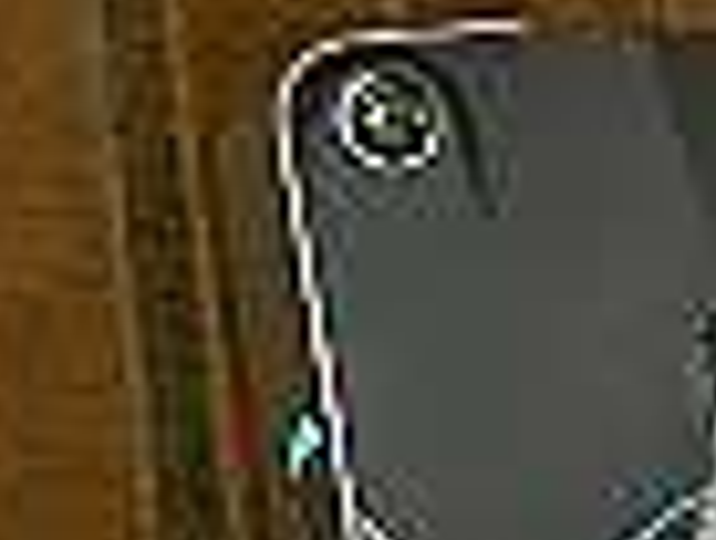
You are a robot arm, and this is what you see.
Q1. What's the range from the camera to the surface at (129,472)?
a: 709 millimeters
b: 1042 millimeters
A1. a: 709 millimeters

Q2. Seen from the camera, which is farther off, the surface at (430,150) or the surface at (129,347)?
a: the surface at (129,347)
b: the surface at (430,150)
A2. a: the surface at (129,347)

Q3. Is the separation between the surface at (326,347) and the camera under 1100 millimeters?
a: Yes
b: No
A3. a: Yes

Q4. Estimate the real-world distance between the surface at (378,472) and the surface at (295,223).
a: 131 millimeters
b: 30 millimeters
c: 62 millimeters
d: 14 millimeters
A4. a: 131 millimeters

